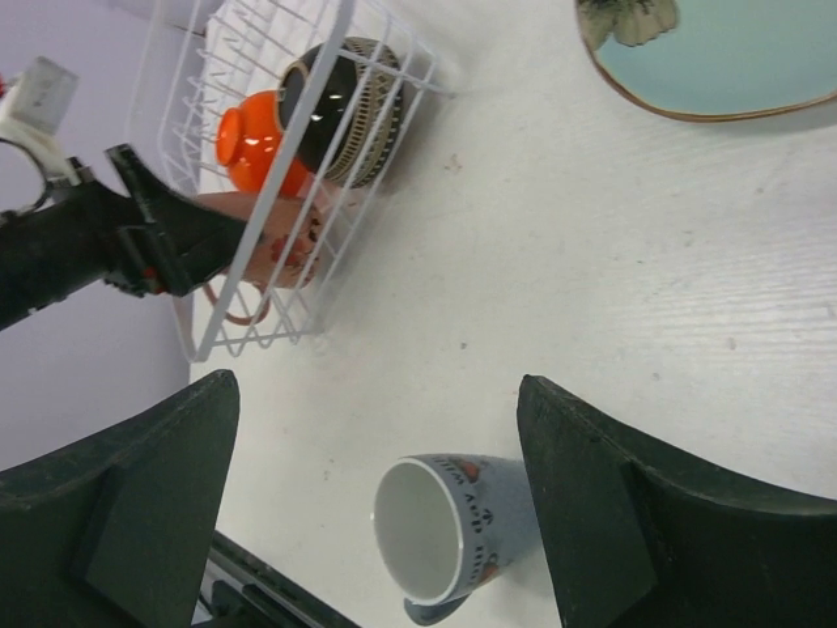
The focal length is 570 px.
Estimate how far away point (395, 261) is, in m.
0.45
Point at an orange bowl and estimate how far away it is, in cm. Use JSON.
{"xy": [247, 136], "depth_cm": 49.5}
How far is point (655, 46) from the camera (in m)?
0.28
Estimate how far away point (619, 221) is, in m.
0.30
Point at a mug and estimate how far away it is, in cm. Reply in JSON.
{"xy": [459, 510], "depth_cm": 25.6}
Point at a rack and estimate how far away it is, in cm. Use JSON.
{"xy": [213, 71], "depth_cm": 81.1}
